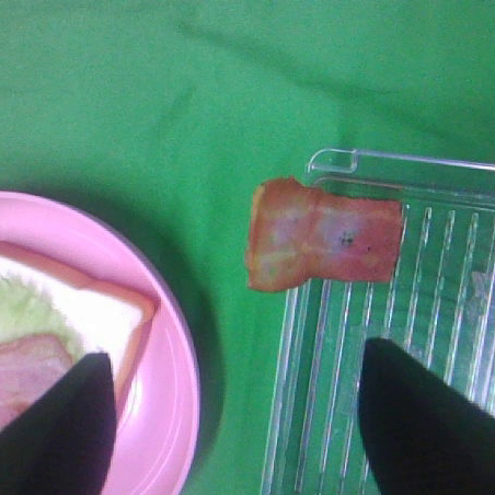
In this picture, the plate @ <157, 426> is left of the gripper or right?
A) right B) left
B)
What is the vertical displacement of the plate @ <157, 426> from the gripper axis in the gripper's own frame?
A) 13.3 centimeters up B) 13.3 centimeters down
B)
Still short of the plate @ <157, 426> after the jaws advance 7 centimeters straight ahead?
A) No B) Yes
B)
